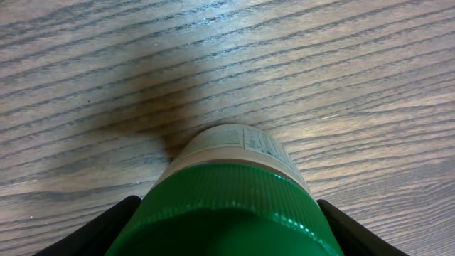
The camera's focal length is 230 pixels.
### How far back from the lens is the green ribbed cap at 227,199 in metres?
0.061 m.

### What's the image-vertical offset of the green ribbed cap at 227,199 from the gripper's line in the wrist camera in metres?
Up 0.028 m.

### If I wanted my jaws lined up with the green ribbed cap at 227,199, how far would I slide sideways in metres?
Right 0.001 m.

